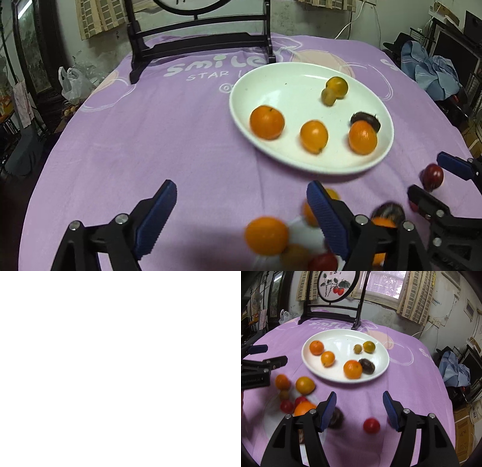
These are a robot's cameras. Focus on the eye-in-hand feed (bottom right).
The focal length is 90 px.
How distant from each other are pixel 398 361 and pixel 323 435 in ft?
0.990

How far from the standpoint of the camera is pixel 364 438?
0.132 m

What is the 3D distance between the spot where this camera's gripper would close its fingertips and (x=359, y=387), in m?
0.081

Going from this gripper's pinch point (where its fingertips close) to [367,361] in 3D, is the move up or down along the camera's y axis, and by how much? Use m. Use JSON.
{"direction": "up", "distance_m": 0.055}

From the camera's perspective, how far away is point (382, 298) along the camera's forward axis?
780 millimetres

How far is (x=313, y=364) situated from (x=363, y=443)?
21.2 cm

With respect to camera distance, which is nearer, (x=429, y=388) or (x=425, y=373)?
(x=429, y=388)

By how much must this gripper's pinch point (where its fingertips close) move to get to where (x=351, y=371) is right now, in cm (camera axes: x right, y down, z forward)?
(-1.9, -3.3, 6.5)

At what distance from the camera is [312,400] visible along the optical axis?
0.534 ft

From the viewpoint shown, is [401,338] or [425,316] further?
[425,316]

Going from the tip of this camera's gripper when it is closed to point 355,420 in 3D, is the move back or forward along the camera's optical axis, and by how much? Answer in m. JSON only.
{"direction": "forward", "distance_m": 0.025}

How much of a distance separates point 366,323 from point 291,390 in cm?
51.9

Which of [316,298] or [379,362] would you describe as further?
[316,298]

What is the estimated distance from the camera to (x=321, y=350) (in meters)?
0.237

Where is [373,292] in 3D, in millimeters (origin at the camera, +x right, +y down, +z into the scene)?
(148, -859, 768)

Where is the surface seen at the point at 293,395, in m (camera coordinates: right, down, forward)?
(-0.144, 0.056, 0.155)

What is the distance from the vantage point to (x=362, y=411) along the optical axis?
171mm

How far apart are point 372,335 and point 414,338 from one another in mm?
318

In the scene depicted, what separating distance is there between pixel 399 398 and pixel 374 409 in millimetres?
71

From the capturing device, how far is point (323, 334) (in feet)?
0.991

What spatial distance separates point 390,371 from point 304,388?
0.225m

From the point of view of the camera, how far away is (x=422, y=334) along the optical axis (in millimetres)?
881

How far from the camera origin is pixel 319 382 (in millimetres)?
194

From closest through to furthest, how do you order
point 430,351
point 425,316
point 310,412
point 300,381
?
point 310,412 < point 300,381 < point 425,316 < point 430,351

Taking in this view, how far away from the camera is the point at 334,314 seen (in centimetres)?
42.8

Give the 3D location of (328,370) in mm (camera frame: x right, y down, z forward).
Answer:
(-78, 1, 218)

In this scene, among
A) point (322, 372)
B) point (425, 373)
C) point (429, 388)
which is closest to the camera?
point (322, 372)
